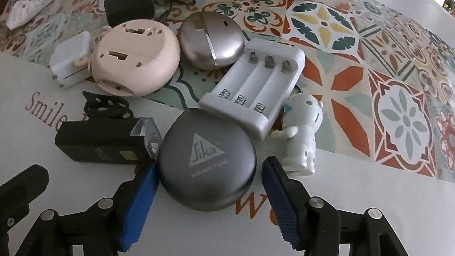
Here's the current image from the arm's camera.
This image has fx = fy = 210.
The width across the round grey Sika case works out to 5.0 cm.
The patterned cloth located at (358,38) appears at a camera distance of 18.6 cm.
